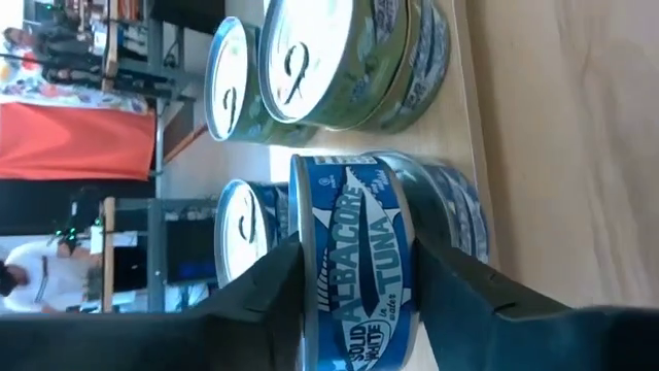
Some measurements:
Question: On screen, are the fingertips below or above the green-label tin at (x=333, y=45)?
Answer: Below

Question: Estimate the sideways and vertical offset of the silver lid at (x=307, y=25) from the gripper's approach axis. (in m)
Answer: left by 0.021, then up by 0.073

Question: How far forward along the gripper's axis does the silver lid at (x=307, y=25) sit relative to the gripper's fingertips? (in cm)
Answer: 7.0

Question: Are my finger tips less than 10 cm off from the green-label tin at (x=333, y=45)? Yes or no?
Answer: Yes

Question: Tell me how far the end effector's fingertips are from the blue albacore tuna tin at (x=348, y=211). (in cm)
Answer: 2.0

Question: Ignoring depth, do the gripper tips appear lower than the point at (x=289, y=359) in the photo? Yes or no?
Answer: No

